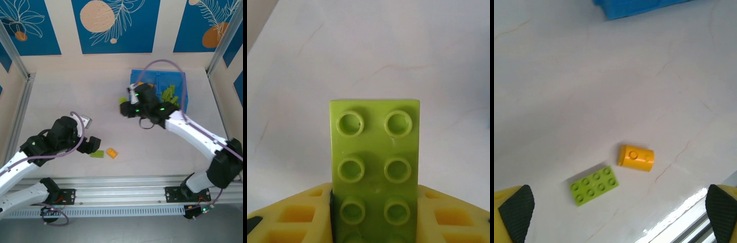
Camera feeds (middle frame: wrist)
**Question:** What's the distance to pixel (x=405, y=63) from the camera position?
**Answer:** 35.7 cm

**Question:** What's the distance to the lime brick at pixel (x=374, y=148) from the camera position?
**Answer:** 7.5 cm

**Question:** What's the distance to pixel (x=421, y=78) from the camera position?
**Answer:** 33.7 cm

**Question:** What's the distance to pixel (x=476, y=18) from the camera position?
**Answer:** 33.0 cm

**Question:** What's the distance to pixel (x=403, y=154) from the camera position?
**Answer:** 7.4 cm

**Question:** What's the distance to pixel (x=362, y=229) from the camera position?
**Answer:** 7.7 cm

